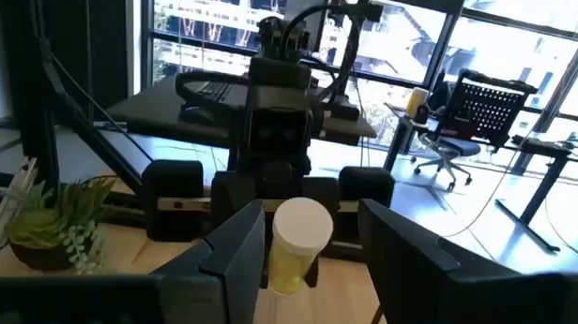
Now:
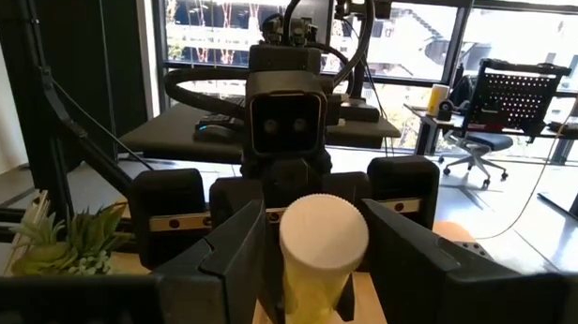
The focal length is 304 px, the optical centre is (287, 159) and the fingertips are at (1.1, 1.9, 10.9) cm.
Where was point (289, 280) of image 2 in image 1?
[274, 256]
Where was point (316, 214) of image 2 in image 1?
[300, 214]
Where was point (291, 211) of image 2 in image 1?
[281, 212]
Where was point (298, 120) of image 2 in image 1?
[288, 129]
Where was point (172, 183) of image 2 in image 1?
[179, 172]
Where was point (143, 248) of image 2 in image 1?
[150, 223]
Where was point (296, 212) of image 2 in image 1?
[284, 213]
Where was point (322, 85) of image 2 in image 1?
[310, 104]
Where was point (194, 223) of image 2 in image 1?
[195, 205]
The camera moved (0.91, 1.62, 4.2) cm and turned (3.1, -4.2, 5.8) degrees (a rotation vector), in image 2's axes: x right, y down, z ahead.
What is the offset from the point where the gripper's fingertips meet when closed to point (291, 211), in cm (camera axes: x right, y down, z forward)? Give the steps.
In image 1: (281, 212)
Lens distortion: small
With the camera's turn undone = (281, 212) rotated by (-3.1, 4.2, -5.8) degrees = (310, 228)
Shift in x = 310 − 291 = 19 px
Pixels from centre = 310 − 287 = 23 px
Depth = (focal length × move right − pixels from centre × move ahead) / shift = (304 × 0.91 − 23 × 4.2) / 19 = (276.64 − 96.6) / 19 = 180.04 / 19 = 9.5 cm
Right of the camera = (x − centre x) × depth / focal length = (291 − 287) × 9.5 / 304 = 0.1 cm
Down from the camera = (y − centre y) × depth / focal length = (211 − 159) × 9.5 / 304 = 1.6 cm
From the fingertips = (right, down, depth) − fingertips = (0.1, 1.6, 9.5) − (1.1, 1.9, 10.9) = (-1.0, -0.3, -1.4) cm
Would the fingertips close on that exact spot? yes
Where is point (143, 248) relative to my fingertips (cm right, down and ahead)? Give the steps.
In image 1: (150, 223)
Lens distortion: small
With the camera's turn undone = (150, 223) rotated by (-3.1, 4.2, -5.8) degrees = (182, 251)
Shift in x = 182 − 143 = 39 px
Pixels from centre = 182 − 287 = -105 px
Depth = (focal length × move right − pixels from centre × move ahead) / shift = (304 × 0.91 − (-105) × 4.2) / 39 = (276.64 − (-441)) / 39 = 717.64 / 39 = 18.4 cm
Right of the camera = (x − centre x) × depth / focal length = (143 − 287) × 18.4 / 304 = -8.7 cm
Down from the camera = (y − centre y) × depth / focal length = (248 − 159) × 18.4 / 304 = 5.4 cm
From the fingertips = (right, down, depth) − fingertips = (-8.7, 5.4, 18.4) − (1.1, 1.9, 10.9) = (-9.8, 3.5, 7.5) cm
Would the fingertips close on that exact spot? no
